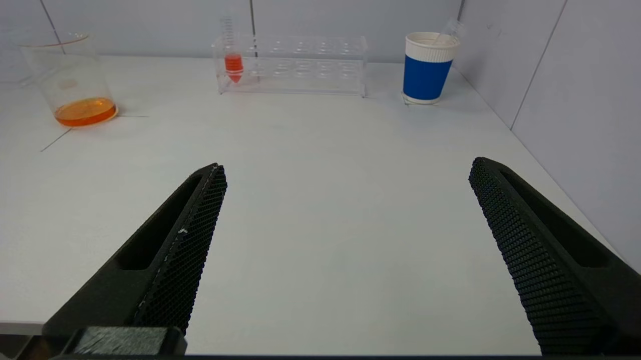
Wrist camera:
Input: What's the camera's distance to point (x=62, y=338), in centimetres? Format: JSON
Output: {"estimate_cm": 6.2}
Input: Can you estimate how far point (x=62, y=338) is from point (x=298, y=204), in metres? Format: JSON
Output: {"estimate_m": 0.260}
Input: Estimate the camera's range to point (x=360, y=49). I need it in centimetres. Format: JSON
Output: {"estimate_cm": 65.8}
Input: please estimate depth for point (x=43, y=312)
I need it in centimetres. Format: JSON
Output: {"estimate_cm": 22.6}
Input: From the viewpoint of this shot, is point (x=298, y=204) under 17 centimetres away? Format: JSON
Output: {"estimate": false}
